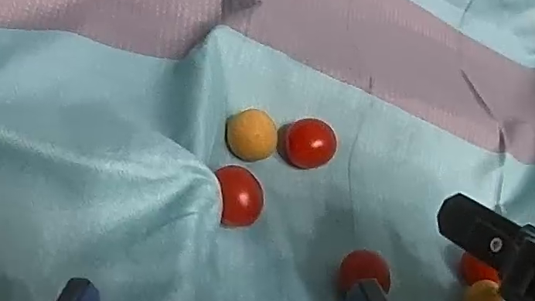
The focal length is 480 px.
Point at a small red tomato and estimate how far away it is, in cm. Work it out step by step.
Pixel: (239, 187)
Opposite edges: (237, 165), (244, 226)
Size in the image = √((244 - 237)² + (226 - 165)²) = 61 px
True size ≈ 2.8 cm
Depth = focal length × true size / size in the image = 480 × 2.8 / 61 = 22.0 cm
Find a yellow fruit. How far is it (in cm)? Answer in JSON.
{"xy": [248, 131], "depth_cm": 24.2}
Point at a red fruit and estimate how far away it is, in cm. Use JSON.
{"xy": [364, 264], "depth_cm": 21.4}
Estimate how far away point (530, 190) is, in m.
0.31
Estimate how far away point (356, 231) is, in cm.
25.3
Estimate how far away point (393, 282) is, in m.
0.24
